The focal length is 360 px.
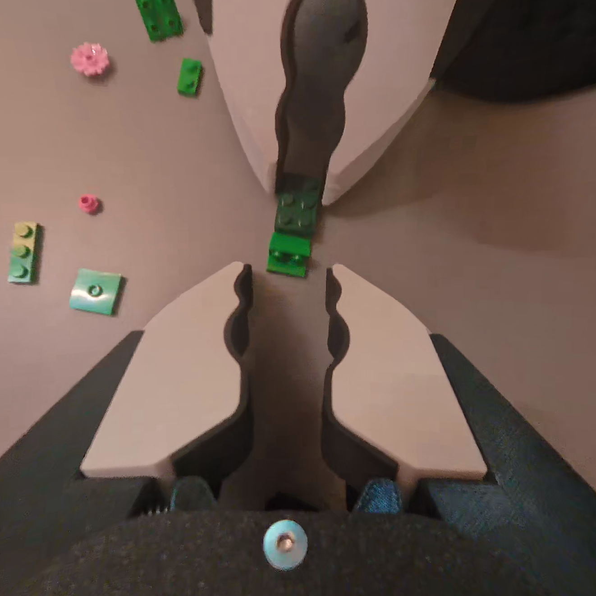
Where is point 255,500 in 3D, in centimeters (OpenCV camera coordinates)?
(-1.5, 7.4, 13.4)

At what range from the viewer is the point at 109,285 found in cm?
14.0

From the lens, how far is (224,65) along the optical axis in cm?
11.2

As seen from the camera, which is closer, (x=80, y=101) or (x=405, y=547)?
(x=405, y=547)

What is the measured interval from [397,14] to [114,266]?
0.13 m

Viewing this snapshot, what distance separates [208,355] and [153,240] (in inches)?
3.23

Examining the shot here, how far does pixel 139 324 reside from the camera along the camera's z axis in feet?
0.46

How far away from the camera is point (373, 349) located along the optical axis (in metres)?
0.09

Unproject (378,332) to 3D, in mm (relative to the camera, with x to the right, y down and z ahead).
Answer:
(21, 9, 94)

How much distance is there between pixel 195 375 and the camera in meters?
0.08

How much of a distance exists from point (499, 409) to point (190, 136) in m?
0.15

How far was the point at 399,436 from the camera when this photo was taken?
0.226 feet

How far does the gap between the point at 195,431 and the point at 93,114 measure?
152mm

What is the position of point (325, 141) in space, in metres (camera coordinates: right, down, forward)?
(0.012, -0.070, 0.162)

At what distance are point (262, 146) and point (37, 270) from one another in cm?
10.1

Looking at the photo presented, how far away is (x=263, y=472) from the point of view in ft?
0.45

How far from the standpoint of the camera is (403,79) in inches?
4.28

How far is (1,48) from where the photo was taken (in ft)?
0.51

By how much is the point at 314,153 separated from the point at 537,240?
0.10 metres
